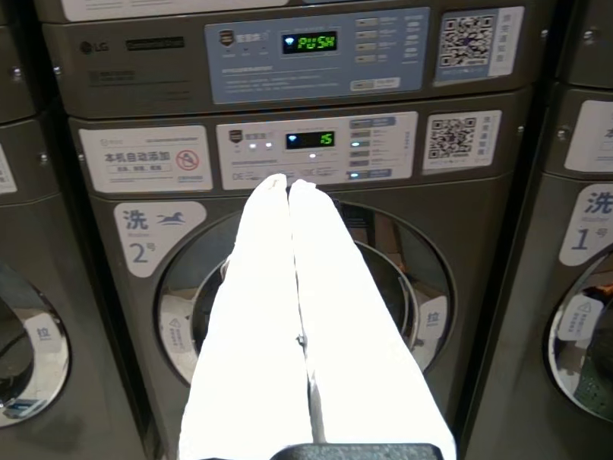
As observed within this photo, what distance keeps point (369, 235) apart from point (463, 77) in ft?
0.889

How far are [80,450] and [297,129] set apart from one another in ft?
3.055

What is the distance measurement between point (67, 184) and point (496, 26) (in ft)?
2.174

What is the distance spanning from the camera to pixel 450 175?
77.4 cm

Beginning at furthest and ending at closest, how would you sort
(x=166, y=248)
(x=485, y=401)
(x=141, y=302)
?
(x=485, y=401) → (x=141, y=302) → (x=166, y=248)

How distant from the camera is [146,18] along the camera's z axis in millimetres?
602

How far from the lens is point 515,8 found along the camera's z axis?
0.650 meters

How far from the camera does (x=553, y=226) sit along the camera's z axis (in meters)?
0.828

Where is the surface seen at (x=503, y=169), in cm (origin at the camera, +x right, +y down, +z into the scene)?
(29.0, -9.0, 78.6)

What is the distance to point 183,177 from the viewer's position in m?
0.730

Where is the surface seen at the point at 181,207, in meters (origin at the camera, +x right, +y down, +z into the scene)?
(-0.195, -0.036, 0.759)

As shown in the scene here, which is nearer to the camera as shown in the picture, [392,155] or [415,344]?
[392,155]

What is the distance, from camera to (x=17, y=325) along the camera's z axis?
0.889 meters

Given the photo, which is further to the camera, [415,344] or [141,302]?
[415,344]

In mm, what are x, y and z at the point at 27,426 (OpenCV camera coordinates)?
(-625, 443, 1048)

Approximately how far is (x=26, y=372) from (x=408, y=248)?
78.8 centimetres

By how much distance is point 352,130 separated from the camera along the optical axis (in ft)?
2.329

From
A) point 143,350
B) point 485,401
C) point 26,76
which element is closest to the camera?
point 26,76

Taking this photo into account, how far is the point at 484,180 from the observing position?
31.03 inches

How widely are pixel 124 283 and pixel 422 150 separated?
1.769 feet

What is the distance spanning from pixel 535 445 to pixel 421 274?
0.540 meters

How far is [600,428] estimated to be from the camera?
1080 mm

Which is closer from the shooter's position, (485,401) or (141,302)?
(141,302)
